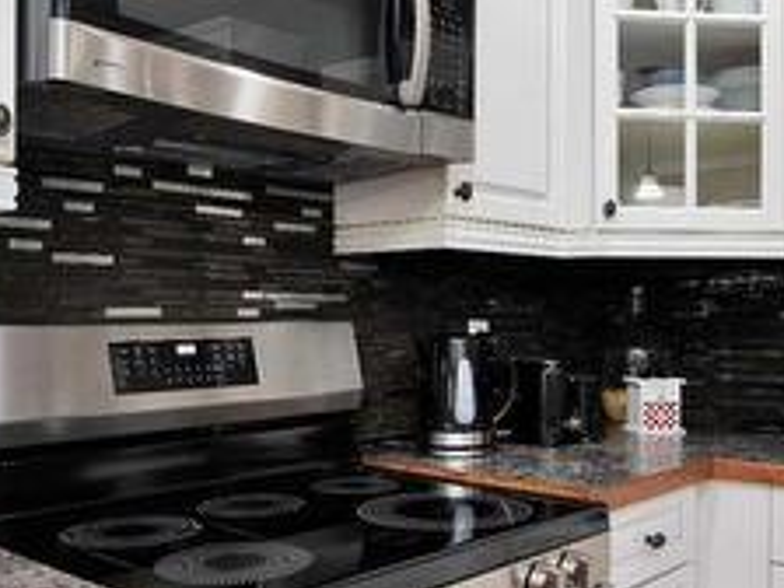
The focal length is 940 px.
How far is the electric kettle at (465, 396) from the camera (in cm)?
190.2
